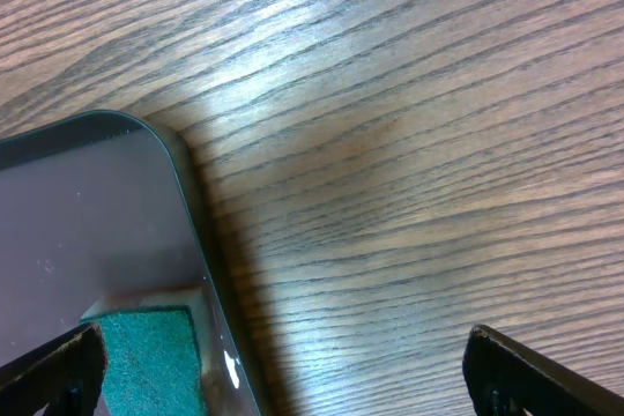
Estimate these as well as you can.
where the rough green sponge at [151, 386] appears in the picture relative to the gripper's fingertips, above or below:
below
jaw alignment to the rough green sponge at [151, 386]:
left 6.3 centimetres / down 8.1 centimetres
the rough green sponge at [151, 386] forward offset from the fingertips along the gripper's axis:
5.4 centimetres
